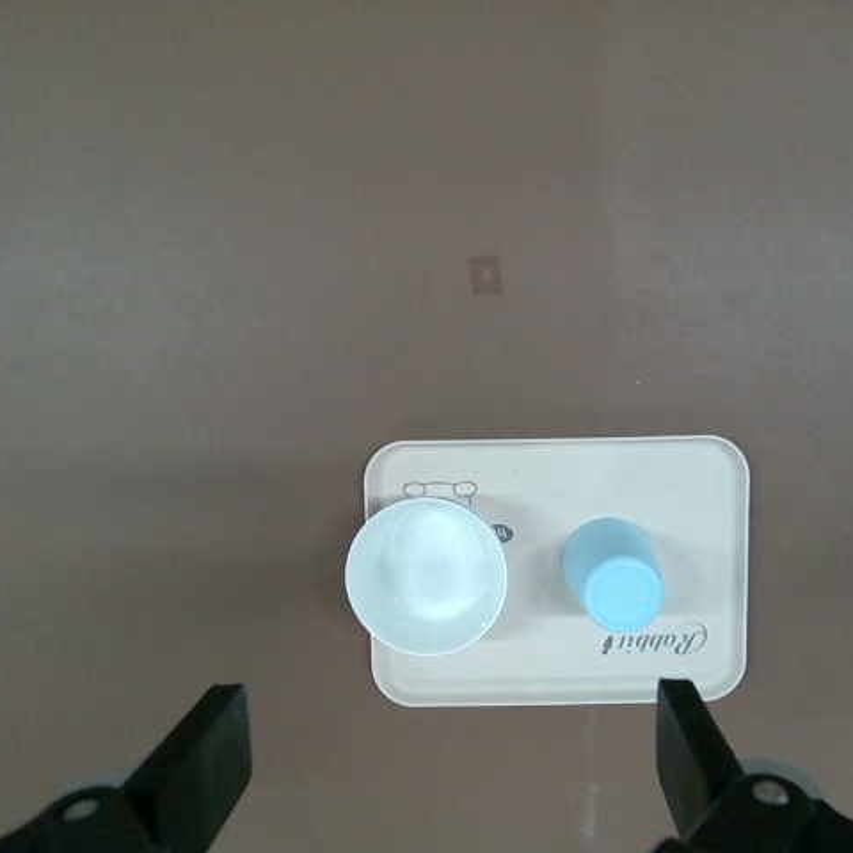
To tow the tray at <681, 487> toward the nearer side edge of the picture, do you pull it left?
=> No.
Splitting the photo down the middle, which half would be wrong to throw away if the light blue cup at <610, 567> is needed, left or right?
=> Right.
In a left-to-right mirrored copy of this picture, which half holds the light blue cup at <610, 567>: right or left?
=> Left.
